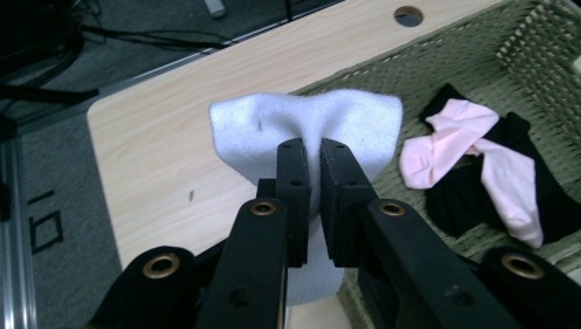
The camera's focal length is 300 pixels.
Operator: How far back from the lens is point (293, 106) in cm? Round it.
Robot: Roughly 14 centimetres.
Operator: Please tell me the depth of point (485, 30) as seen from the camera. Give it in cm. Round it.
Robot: It's 38 centimetres away.
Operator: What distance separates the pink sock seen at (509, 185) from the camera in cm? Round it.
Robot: Approximately 35 centimetres.
